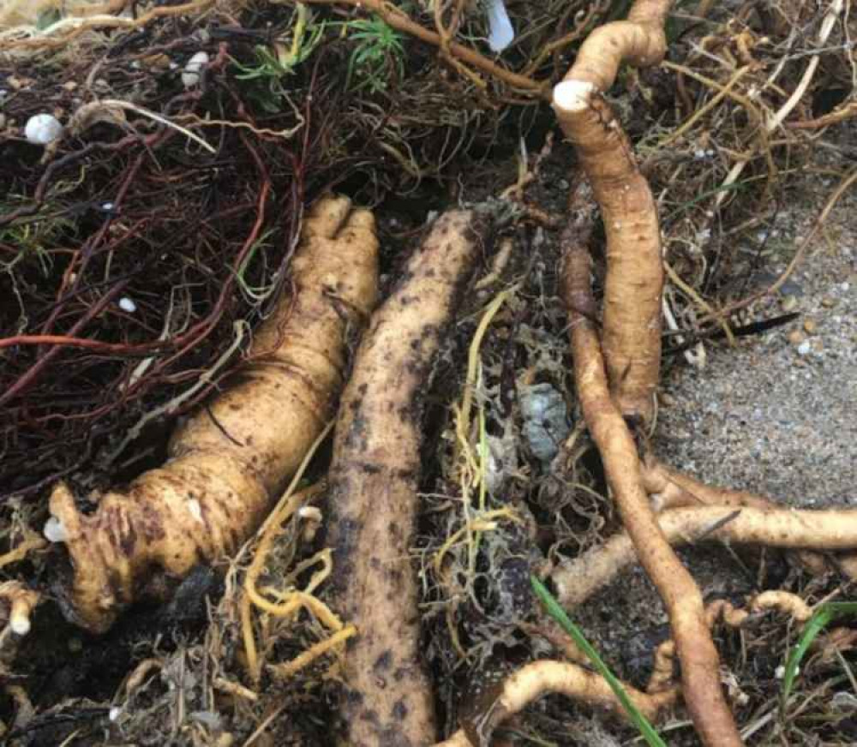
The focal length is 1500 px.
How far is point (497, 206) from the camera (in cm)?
55.2
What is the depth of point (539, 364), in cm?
52.8
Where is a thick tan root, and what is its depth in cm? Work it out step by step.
Pixel: (230, 434)
Opposite edges: (83, 623), (374, 236)
Apparent size = √((374 - 83)² + (623 - 236)²) = 484 px
True size ≈ 16.5 cm
Depth = focal length · true size / apparent size = 1500 · 16.5 / 484 = 51.1 cm
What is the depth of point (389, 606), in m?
0.484
